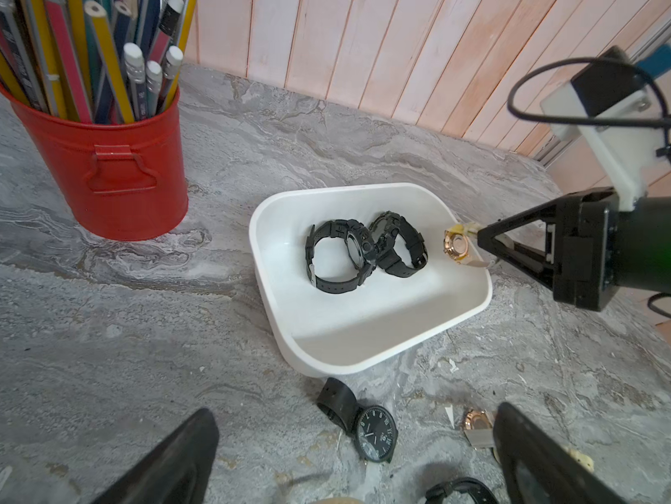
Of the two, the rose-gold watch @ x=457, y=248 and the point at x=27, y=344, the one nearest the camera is the point at x=27, y=344.
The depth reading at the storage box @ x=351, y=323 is 286 mm.
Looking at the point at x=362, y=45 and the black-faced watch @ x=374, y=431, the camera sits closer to the black-faced watch @ x=374, y=431.
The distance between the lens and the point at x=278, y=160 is 379 mm.
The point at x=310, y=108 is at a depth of 467 mm.
